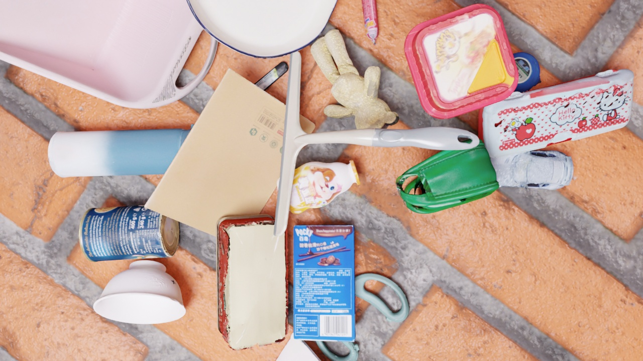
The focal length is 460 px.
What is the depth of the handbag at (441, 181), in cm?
58.7
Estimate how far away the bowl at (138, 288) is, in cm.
63.9
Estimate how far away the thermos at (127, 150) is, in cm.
63.3
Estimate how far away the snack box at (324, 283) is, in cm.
64.0
